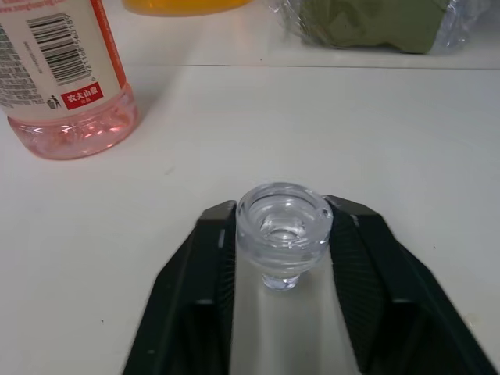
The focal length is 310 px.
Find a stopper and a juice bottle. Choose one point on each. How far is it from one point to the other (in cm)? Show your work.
Stopper: pixel (283, 223), depth ≈ 9.9 cm
Juice bottle: pixel (66, 74), depth ≈ 13.6 cm
Offset across the image ≈ 11.1 cm
Depth offset = 13.6 - 9.9 = 3.7 cm
Total distance = √(offset across the image² + depth offset²) = √(11.1² + 3.7²) = 11.7 cm
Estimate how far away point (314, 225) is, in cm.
9.3
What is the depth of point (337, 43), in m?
0.241
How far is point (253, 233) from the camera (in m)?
0.092
